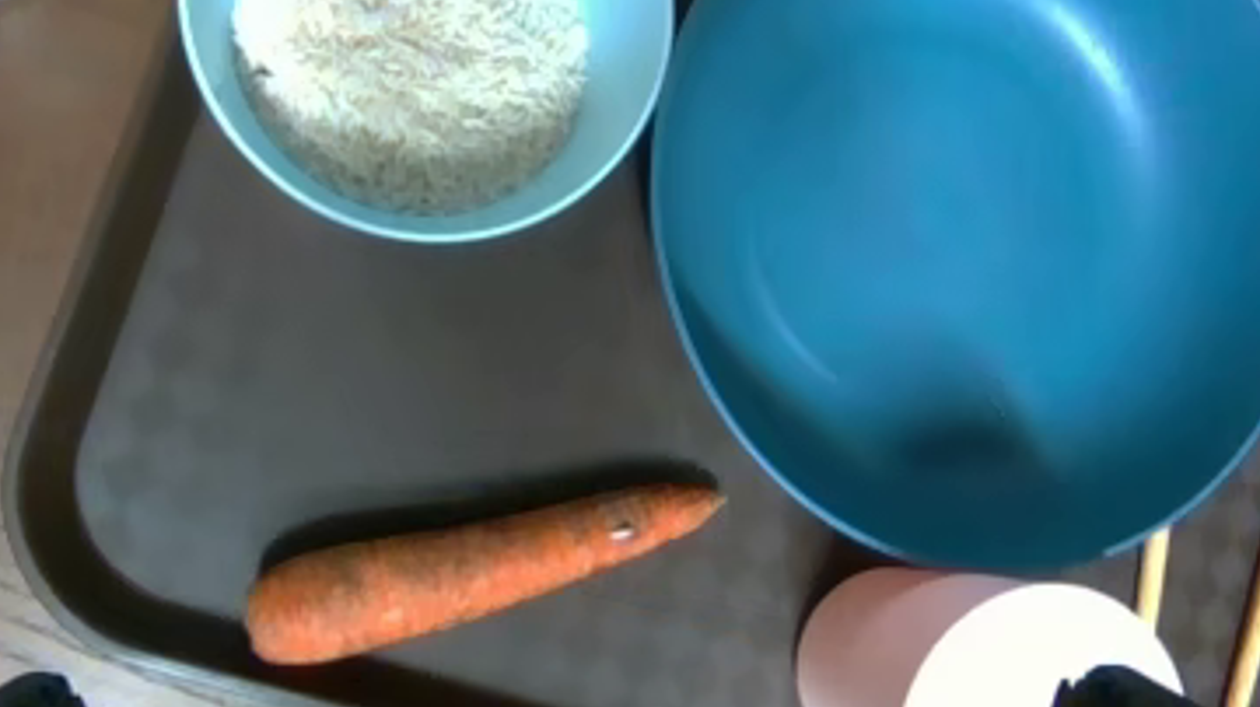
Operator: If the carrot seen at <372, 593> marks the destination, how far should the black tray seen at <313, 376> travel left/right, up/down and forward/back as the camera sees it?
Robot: Right by 0.020 metres, down by 0.053 metres, back by 0.026 metres.
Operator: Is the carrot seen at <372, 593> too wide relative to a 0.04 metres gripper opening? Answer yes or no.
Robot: No.
